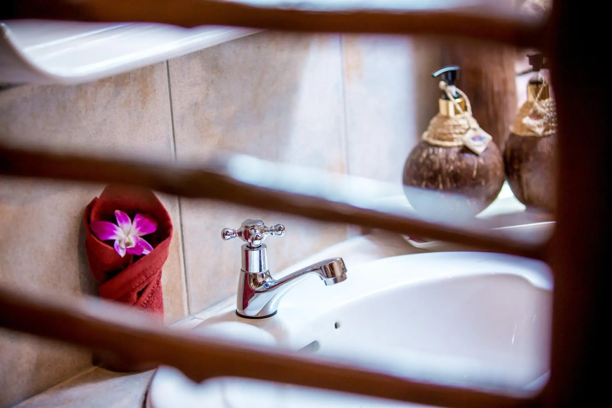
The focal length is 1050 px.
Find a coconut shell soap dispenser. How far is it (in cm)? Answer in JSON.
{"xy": [533, 144], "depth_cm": 120.4}
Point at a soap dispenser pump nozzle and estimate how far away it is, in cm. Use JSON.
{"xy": [452, 90], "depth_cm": 120.7}
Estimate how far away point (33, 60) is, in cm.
74.7
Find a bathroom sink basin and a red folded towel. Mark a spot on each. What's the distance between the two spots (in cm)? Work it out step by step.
Bathroom sink basin: pixel (420, 320), depth ≈ 114.9 cm
Red folded towel: pixel (129, 267), depth ≈ 96.1 cm
Difference across the image ≈ 29.5 cm
Depth difference = 114.9 − 96.1 = 18.8 cm
Distance = √(difference across the image² + depth difference²) = √(29.5² + 18.8²) = 35.0 cm
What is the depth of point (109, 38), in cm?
83.8
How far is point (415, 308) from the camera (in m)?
1.149
